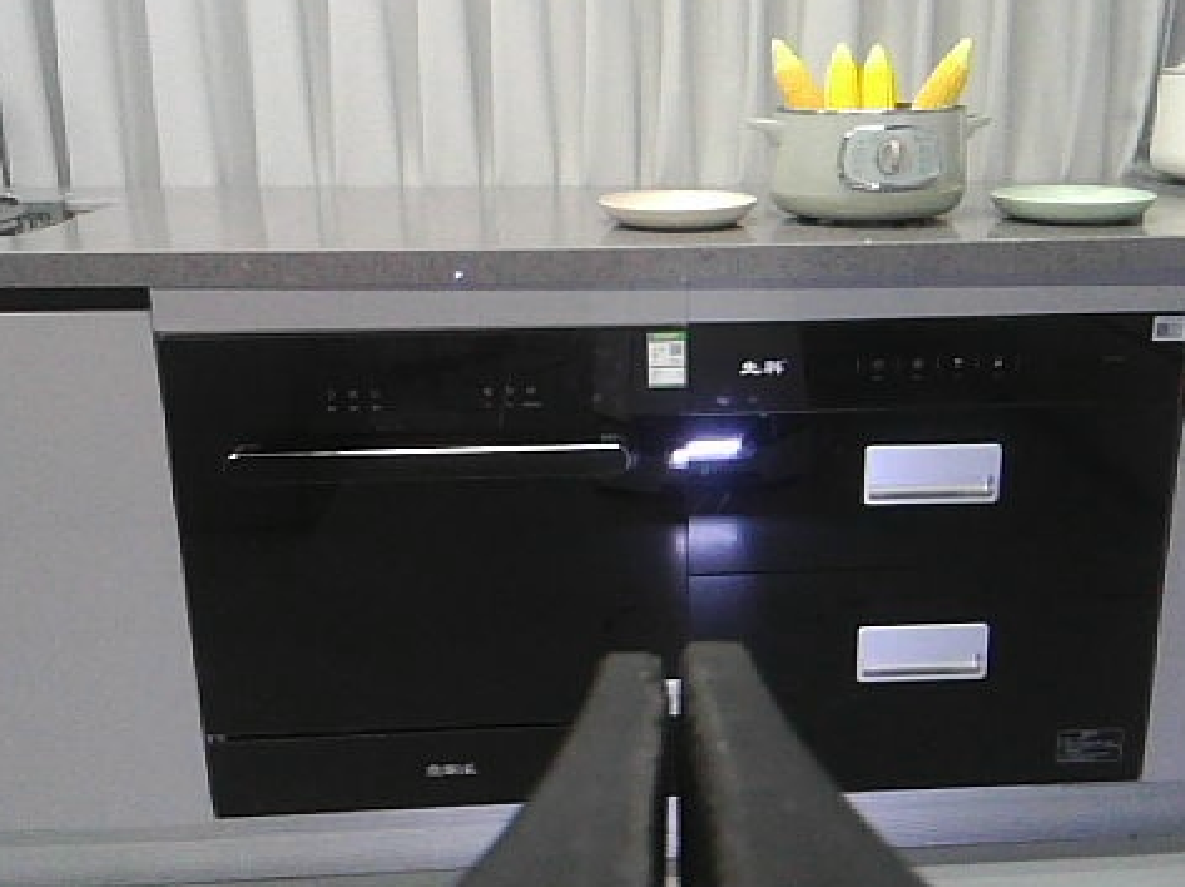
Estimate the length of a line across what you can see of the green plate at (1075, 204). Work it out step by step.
Physical size ≈ 18.3 cm
Edge pixels: (993, 204), (1153, 204)
Size in the image = 1153 - 993 = 160 px
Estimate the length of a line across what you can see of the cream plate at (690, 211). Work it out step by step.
Physical size ≈ 17.4 cm
Edge pixels: (605, 211), (750, 211)
Size in the image = 750 - 605 = 145 px
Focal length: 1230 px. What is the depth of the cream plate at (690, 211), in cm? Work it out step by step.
Distance from the camera = focal length * physical size / size in the image = 1230 * 17.4 / 145 = 147.6 cm
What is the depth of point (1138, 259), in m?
1.400
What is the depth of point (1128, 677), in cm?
157.4
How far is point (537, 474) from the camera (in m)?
1.424
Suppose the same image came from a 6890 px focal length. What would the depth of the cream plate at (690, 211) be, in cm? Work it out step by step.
Distance from the camera = focal length * physical size / size in the image = 6890 * 17.4 / 145 = 826.8 cm
